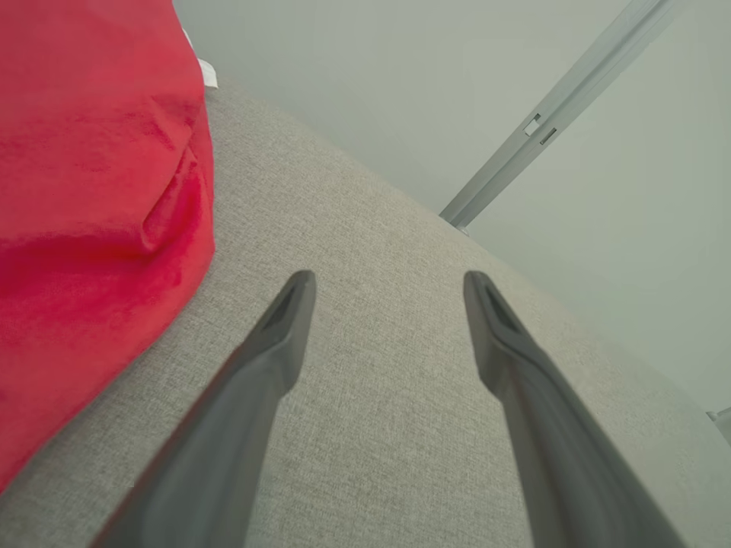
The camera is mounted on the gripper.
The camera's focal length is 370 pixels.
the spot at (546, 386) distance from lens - 2.9 inches
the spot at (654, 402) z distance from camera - 17.3 inches
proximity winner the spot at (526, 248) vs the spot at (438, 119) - the spot at (438, 119)
